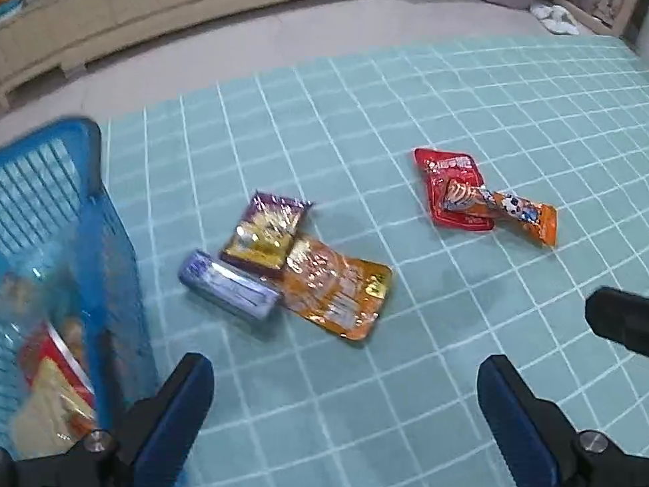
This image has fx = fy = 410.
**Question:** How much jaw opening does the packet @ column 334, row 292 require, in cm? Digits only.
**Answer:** 7.7

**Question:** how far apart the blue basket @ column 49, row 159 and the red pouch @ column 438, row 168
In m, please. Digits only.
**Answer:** 0.323

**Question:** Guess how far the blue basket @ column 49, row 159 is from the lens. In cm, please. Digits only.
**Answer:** 23.6

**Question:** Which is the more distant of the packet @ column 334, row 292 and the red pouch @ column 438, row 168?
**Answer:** red pouch

